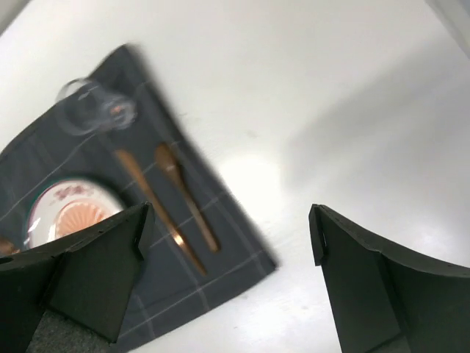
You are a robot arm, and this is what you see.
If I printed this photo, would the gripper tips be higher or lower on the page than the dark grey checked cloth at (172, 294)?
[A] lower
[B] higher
B
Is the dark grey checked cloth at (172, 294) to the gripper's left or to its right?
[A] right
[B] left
B
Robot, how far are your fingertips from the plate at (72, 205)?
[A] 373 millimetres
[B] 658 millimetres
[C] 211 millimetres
A
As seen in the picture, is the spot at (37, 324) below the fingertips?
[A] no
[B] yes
B
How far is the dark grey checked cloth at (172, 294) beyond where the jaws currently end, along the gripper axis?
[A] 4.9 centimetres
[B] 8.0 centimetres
A
